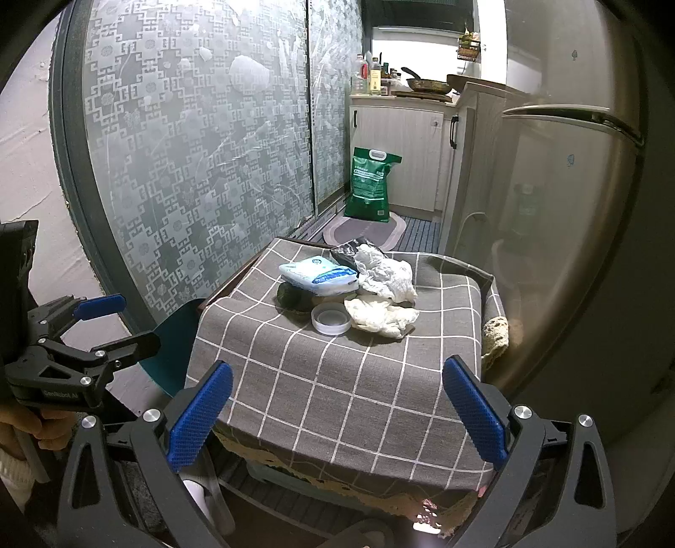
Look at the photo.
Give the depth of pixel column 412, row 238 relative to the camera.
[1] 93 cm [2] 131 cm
[2]
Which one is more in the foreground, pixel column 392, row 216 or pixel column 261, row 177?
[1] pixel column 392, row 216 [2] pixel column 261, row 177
[2]
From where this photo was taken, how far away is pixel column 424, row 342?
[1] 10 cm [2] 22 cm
[2]
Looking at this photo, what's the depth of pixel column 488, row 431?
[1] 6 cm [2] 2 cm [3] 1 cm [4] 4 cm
[1]
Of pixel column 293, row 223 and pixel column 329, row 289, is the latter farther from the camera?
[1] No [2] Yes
[1]
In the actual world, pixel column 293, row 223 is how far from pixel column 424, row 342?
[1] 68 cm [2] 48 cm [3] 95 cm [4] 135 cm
[3]
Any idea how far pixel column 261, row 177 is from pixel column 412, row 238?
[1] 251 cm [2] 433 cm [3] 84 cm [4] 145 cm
[3]
